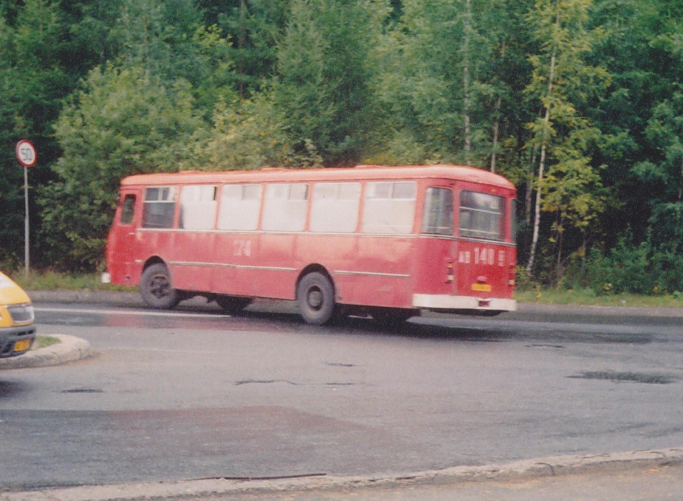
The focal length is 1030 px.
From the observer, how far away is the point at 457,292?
16688 millimetres

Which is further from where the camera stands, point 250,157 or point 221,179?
point 250,157

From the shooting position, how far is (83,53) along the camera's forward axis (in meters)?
38.2

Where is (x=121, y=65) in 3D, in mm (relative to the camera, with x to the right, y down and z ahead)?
(-7894, -6648, 36938)

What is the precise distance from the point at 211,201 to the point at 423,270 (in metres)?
5.93

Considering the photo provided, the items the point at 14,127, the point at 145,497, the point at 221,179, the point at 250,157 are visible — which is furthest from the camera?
the point at 14,127

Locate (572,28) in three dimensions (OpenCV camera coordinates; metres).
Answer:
(6.11, -5.89, 27.27)

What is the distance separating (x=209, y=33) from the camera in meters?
47.4

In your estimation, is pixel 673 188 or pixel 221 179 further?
pixel 673 188

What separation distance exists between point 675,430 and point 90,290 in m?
19.7

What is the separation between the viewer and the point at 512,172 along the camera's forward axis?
94.2 ft

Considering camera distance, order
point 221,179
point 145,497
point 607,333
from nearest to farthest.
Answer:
point 145,497 → point 607,333 → point 221,179

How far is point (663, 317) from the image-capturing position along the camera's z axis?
21906mm

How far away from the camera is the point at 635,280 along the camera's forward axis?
26484 mm

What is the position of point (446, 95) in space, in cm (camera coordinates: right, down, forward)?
(283, -416, 2772)

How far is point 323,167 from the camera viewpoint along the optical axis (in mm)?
31812

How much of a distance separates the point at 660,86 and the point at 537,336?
15.8m

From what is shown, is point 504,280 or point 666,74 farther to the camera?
point 666,74

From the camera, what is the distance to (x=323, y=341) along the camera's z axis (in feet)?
49.9

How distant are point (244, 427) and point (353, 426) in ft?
2.87

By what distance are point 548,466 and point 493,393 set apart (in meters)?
3.59

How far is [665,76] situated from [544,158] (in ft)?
17.9

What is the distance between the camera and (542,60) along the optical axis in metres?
27.5
